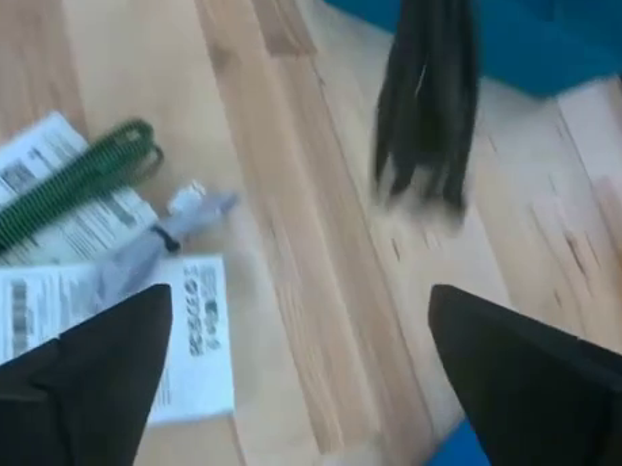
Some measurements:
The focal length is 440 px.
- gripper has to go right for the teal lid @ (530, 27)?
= Yes.
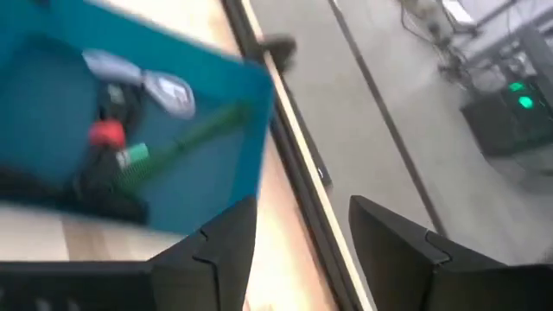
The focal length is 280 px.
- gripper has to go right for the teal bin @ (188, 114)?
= No.
